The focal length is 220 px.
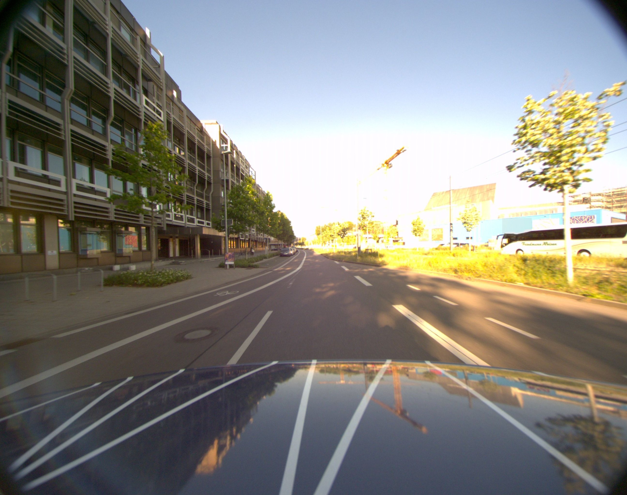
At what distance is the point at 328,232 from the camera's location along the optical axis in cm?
5526

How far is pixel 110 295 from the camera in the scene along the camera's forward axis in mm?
8378

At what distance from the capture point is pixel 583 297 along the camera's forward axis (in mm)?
5423

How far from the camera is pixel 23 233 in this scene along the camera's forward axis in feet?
36.9

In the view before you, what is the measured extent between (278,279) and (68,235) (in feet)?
52.3

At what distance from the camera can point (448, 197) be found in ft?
90.2

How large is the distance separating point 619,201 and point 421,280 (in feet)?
384

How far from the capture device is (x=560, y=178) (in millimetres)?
6253

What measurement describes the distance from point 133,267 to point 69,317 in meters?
11.7

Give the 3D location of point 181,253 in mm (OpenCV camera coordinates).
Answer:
(-17662, 472, 29131)

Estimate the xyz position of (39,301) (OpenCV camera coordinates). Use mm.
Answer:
(-9166, 1710, 7333)

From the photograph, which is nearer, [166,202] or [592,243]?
[166,202]

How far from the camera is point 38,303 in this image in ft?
23.1

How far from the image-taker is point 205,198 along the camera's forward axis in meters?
33.8

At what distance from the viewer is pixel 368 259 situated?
19857mm

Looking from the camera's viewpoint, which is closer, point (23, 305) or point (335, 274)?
point (23, 305)

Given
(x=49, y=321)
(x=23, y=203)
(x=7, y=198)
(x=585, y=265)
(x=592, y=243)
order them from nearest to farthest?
1. (x=49, y=321)
2. (x=7, y=198)
3. (x=23, y=203)
4. (x=585, y=265)
5. (x=592, y=243)

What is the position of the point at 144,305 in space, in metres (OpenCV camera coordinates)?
(-5.55, 1.79, 7.15)

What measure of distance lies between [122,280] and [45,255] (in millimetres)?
6600

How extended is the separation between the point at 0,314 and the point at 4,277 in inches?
293

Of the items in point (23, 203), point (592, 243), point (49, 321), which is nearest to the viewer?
point (49, 321)

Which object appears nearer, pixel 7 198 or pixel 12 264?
pixel 7 198

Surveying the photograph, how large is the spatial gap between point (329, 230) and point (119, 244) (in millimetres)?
43807
